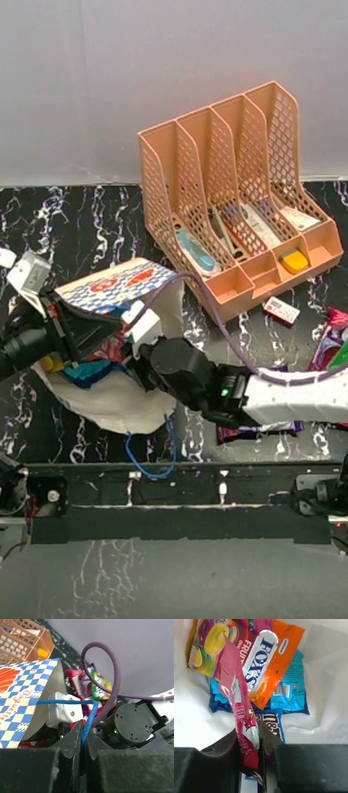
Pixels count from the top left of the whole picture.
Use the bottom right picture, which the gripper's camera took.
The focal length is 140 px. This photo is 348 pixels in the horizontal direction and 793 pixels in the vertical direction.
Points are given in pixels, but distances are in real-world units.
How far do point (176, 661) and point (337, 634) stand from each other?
0.842ft

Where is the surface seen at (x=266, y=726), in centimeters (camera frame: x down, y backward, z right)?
(1.7, -12.3, 0.5)

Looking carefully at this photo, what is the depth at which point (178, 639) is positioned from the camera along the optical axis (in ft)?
0.664

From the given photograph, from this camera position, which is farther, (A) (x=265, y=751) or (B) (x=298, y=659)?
(B) (x=298, y=659)

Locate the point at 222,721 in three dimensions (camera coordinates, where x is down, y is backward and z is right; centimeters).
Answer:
(2.8, -25.0, -6.7)

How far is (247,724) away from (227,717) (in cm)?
17.4

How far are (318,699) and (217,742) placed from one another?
0.261 m

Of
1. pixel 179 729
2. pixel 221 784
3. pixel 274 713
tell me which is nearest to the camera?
pixel 221 784

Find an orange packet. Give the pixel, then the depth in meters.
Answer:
(285, 655), 0.214 meters

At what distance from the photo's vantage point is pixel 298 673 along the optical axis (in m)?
0.244

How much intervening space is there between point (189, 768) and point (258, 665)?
204mm

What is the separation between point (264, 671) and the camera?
22.1 cm

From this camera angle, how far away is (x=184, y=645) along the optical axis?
0.218 meters

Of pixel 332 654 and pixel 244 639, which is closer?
pixel 244 639

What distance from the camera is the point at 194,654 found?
22.9 cm

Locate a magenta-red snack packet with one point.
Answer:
[238,697]

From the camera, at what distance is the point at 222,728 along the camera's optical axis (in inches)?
9.61

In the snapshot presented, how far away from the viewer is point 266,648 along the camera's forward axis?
0.700 feet

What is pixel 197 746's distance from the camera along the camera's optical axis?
211mm
